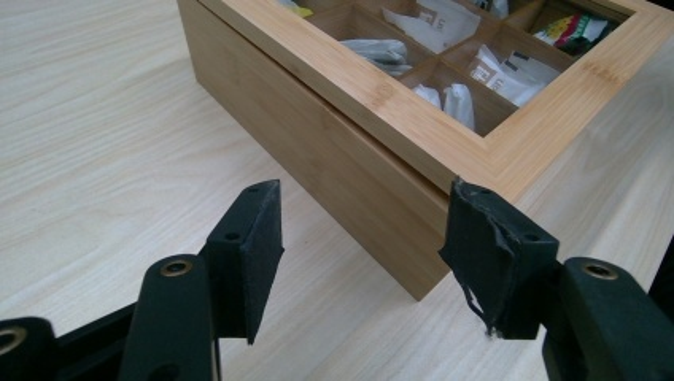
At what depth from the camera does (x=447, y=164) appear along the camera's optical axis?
4.92 inches

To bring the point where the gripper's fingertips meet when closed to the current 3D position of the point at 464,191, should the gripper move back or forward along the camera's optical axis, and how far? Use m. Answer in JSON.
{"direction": "back", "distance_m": 0.021}

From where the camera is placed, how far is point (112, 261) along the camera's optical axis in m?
0.182

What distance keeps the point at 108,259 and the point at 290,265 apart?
0.314 feet

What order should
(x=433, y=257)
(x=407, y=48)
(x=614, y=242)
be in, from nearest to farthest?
(x=433, y=257), (x=407, y=48), (x=614, y=242)

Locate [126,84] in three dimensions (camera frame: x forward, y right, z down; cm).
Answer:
(26.0, -16.0, -8.0)

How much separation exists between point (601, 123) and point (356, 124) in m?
0.263

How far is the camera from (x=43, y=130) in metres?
0.226

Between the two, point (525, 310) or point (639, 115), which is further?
point (639, 115)

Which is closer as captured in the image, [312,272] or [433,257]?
[433,257]

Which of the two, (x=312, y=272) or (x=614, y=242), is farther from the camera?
(x=614, y=242)

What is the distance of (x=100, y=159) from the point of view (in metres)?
0.218

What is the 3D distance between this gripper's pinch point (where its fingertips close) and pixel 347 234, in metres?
0.095

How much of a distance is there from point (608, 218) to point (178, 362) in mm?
281

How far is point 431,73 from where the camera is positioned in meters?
0.193

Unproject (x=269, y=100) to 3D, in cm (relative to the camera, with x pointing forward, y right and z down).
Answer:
(19.4, -3.8, -5.1)

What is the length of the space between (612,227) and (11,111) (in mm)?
414

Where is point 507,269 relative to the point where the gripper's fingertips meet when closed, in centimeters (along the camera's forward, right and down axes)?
(-4.0, 2.7, 0.9)

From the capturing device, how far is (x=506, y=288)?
73 millimetres

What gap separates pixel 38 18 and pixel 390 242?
1.155 feet

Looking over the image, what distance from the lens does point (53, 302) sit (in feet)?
0.548

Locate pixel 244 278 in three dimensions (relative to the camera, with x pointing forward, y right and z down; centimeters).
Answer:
(7.2, -1.9, 1.8)

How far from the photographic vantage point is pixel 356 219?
0.626 ft

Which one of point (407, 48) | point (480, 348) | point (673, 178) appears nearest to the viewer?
point (480, 348)

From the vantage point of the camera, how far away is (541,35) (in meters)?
0.244

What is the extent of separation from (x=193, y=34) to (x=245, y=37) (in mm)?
69

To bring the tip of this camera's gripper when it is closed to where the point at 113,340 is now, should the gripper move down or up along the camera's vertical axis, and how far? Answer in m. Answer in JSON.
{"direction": "down", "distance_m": 0.020}
